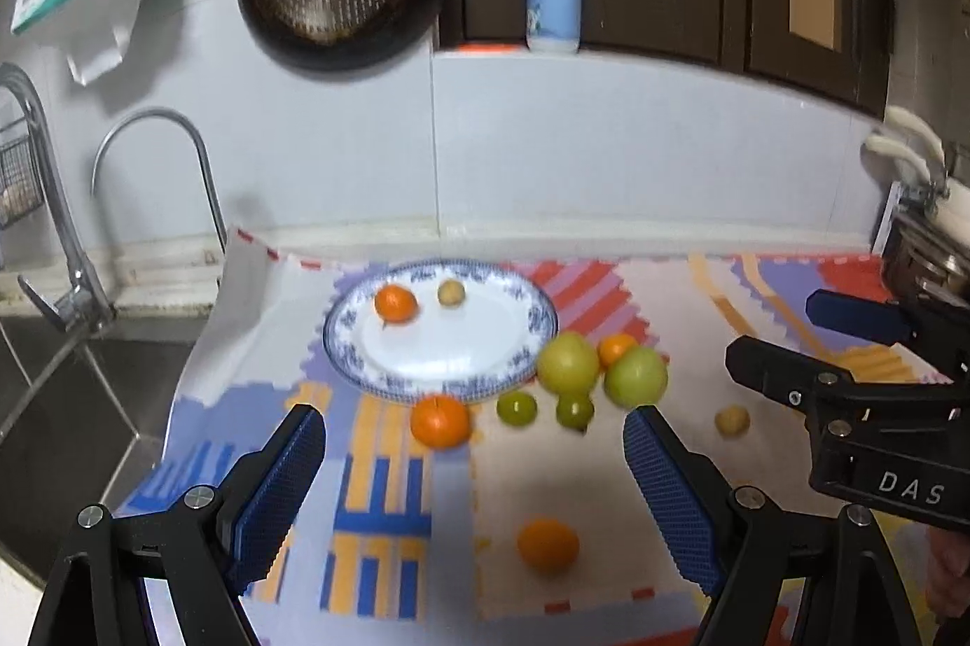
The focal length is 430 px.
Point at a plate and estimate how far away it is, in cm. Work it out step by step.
Position in the image: (473, 350)
Edges: (323, 333), (556, 330)
Apparent size = √((556 - 323)² + (333 - 330)²) = 233 px
Physical size ≈ 21.3 cm
Depth = focal length × physical size / apparent size = 430 × 21.3 / 233 = 39.3 cm
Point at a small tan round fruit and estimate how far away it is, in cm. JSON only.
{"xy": [733, 420], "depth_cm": 26.8}
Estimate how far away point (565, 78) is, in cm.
40.1
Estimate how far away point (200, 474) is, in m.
0.250
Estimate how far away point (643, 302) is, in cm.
43.9
